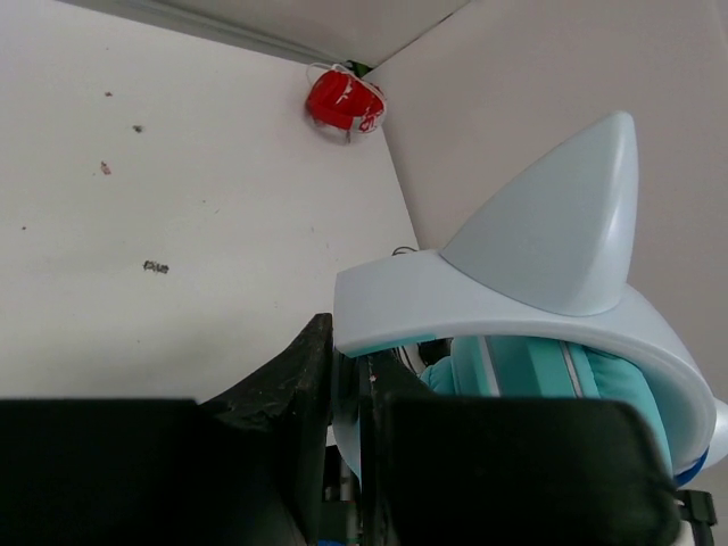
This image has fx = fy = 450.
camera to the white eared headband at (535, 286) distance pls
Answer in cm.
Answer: ~10.6 cm
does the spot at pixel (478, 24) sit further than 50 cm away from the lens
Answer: yes
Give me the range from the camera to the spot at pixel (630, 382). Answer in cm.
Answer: ~11.6 cm
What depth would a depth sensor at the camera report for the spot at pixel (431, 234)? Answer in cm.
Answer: ~92.5 cm
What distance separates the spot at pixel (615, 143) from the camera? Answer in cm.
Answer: ~9.5 cm
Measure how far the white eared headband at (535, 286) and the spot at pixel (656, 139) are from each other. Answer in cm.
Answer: ~71.1 cm
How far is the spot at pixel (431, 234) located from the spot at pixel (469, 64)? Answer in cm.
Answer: ~32.7 cm
